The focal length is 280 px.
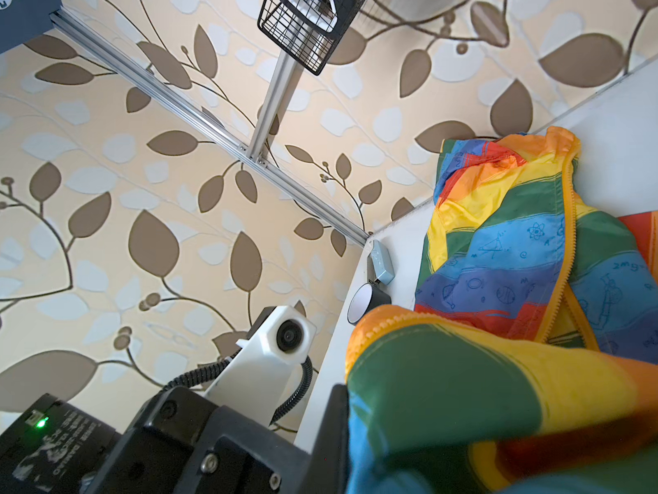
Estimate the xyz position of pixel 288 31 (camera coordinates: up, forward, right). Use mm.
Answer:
(259, 352, -51)

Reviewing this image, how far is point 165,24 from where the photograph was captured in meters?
0.616

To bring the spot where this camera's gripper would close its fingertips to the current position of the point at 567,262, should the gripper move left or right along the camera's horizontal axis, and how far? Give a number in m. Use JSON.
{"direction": "right", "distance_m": 0.228}

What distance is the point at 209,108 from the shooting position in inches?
30.04

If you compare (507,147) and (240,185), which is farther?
(240,185)

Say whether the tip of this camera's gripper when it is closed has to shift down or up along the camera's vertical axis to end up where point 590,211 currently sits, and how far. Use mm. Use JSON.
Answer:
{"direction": "up", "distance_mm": 82}

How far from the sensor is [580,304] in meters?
0.233

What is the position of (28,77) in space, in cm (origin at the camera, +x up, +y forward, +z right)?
(35.5, 66.4, -66.8)

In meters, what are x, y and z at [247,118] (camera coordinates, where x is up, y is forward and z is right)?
(0.315, 0.731, -0.208)

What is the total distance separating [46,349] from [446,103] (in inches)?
33.66

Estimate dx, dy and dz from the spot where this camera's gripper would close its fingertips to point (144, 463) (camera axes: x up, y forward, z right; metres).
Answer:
(-0.043, 0.039, -0.089)

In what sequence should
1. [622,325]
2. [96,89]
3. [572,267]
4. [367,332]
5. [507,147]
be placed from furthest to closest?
[96,89] → [507,147] → [572,267] → [622,325] → [367,332]

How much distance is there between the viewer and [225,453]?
0.448 ft

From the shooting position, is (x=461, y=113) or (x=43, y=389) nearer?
(x=461, y=113)

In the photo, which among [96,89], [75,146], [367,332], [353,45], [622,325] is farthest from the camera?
[96,89]

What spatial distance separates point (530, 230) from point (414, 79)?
1.080 feet

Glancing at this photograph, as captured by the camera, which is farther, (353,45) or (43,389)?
(43,389)

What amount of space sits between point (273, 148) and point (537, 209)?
0.654 m

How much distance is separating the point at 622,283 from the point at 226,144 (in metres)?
0.855

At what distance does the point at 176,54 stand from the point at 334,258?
24.78 inches

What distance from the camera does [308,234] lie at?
0.865 meters

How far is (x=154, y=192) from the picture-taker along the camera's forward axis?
710 millimetres

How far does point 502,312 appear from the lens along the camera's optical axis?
0.286 metres

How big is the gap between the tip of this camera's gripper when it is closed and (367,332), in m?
0.024

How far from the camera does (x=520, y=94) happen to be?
42.8 cm

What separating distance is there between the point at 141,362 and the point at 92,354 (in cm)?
8.3

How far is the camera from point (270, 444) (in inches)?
4.74
